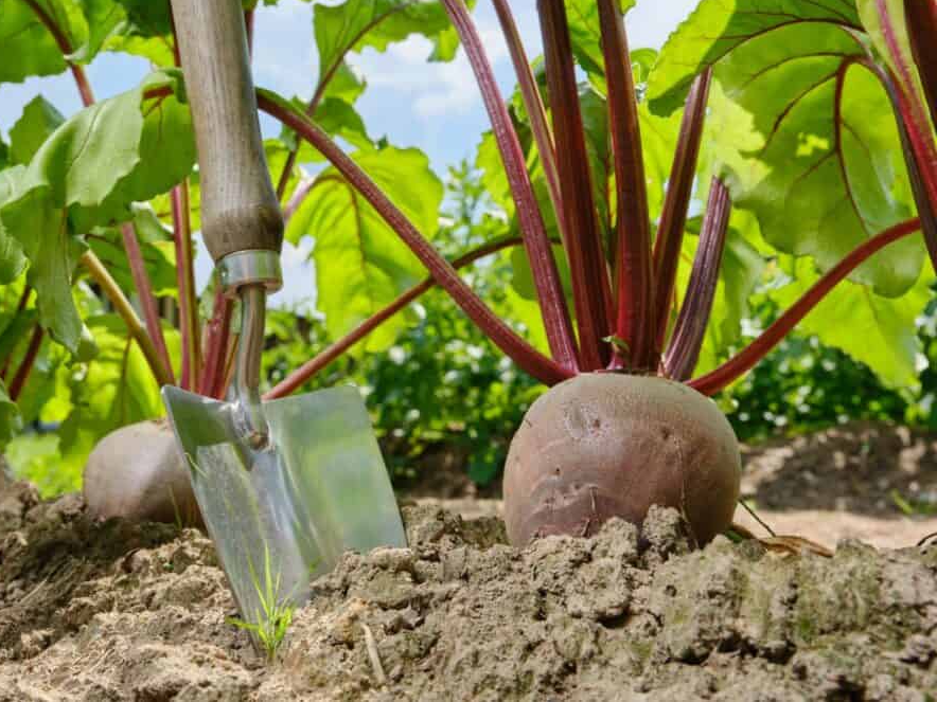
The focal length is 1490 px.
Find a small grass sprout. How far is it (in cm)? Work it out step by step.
Pixel: (268, 609)
Endpoints: (266, 545), (269, 661)
Size in pixels = √((269 - 266)² + (661 - 545)²) = 116 px
Real size ≈ 4.2 cm
Depth = focal length · real size / size in pixels = 1490 · 4.2 / 116 = 53.9 cm
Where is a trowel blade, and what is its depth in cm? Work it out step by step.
Pixel: (287, 488)
Endpoints: (161, 393), (404, 545)
Size in pixels = √((404 - 161)² + (545 - 393)²) = 287 px
Real size ≈ 11.5 cm
Depth = focal length · real size / size in pixels = 1490 · 11.5 / 287 = 59.7 cm
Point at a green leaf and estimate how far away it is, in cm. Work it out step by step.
Pixel: (94, 186)
Endpoints: (32, 284), (173, 71)
Size in pixels = √((173 - 32)² + (284 - 71)²) = 255 px
Real size ≈ 11.5 cm
Depth = focal length · real size / size in pixels = 1490 · 11.5 / 255 = 67.2 cm
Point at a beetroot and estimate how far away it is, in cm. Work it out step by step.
Pixel: (619, 459)
Endpoints: (504, 471), (737, 447)
Size in pixels = √((737 - 504)² + (471 - 447)²) = 234 px
Real size ≈ 9.2 cm
Depth = focal length · real size / size in pixels = 1490 · 9.2 / 234 = 58.6 cm
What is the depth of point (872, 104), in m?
0.703
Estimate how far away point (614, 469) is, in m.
0.575
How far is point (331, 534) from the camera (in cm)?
59.4
